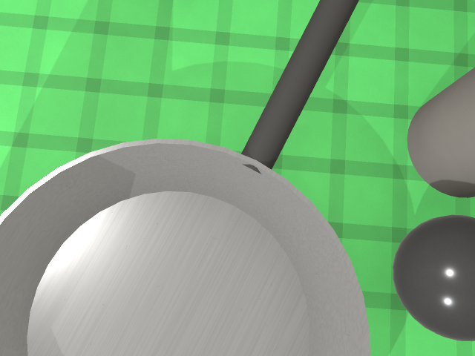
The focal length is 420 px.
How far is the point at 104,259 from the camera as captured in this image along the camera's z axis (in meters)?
0.283

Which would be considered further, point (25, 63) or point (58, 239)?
point (25, 63)

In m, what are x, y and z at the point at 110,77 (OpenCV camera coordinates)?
(-0.094, -0.074, 0.309)

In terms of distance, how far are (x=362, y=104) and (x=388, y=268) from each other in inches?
4.73

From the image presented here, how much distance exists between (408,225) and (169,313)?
0.177 meters

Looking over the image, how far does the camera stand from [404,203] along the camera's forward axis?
30.0 cm

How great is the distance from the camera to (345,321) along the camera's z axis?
25.3 centimetres

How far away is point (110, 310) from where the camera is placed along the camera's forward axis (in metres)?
0.278

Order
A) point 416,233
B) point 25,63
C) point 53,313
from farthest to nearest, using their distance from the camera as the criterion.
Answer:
1. point 25,63
2. point 53,313
3. point 416,233

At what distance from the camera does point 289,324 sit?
280 mm

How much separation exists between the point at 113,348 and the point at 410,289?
0.623 ft

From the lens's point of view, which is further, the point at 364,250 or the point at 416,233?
the point at 364,250

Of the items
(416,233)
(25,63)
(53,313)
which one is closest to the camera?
(416,233)

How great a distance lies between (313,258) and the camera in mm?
268

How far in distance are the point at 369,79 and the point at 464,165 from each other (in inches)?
3.89

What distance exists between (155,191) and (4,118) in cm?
12.3

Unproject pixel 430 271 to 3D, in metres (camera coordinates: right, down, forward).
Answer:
(0.107, 0.052, 0.232)

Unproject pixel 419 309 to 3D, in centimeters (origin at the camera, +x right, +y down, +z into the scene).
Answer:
(10.4, 7.6, 24.0)

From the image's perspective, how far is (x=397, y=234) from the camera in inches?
11.66

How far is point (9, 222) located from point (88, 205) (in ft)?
0.158

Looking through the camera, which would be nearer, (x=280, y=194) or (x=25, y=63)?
(x=280, y=194)

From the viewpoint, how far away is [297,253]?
27.8 cm

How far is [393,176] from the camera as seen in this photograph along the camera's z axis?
0.303m
